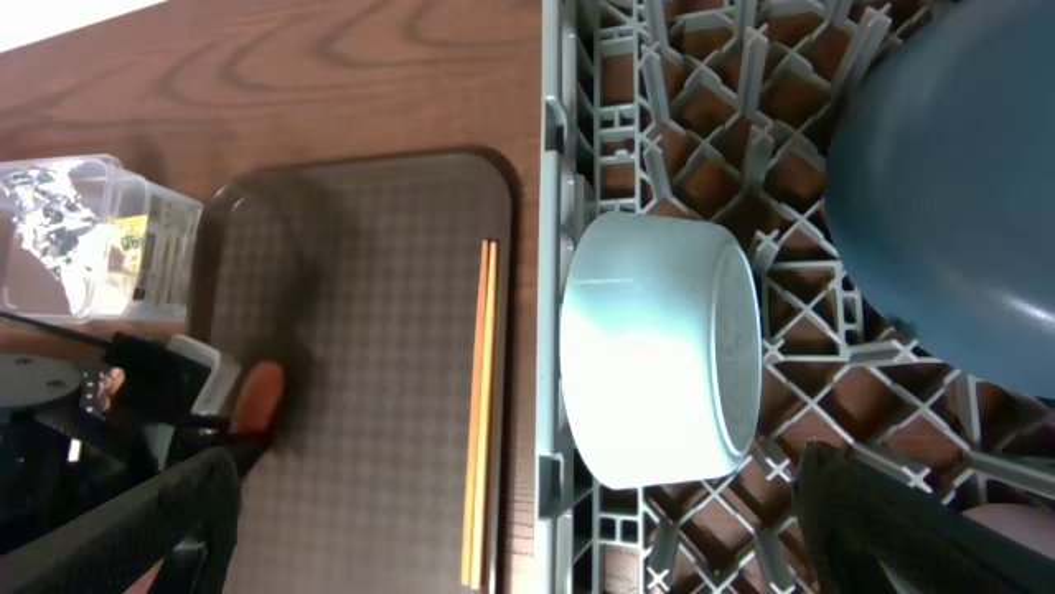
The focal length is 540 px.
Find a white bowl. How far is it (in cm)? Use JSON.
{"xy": [661, 335], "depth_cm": 17.9}
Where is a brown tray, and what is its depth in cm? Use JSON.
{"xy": [338, 261], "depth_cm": 43.7}
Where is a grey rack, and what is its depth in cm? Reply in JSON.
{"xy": [698, 84], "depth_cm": 35.5}
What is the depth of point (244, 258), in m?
0.470
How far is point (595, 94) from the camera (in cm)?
37.2
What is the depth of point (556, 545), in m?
0.265
